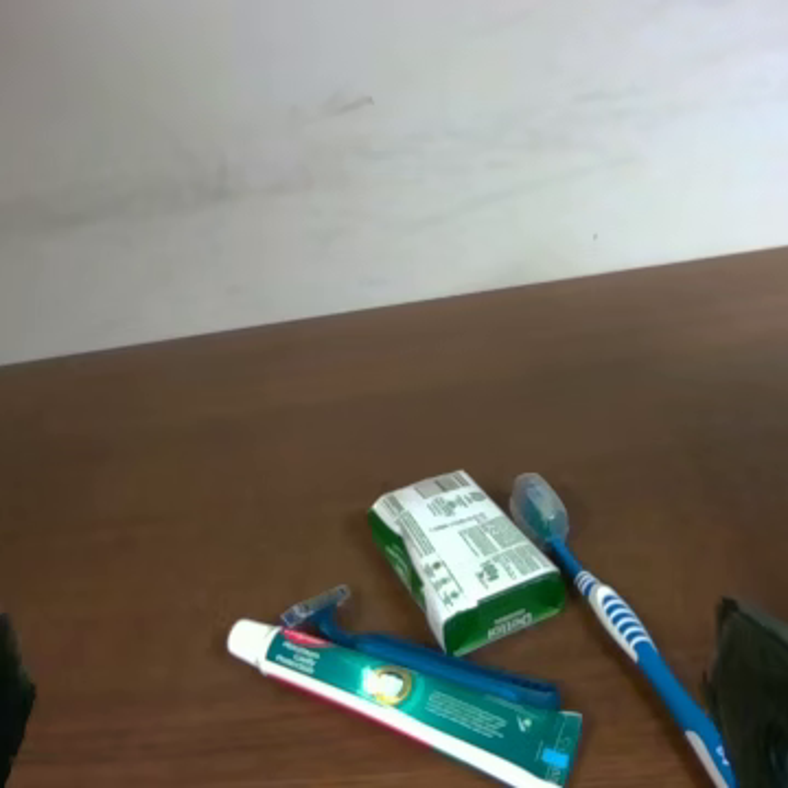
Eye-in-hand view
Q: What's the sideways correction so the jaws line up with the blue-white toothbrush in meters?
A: Right 0.078 m.
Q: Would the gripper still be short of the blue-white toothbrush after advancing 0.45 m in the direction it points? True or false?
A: False.
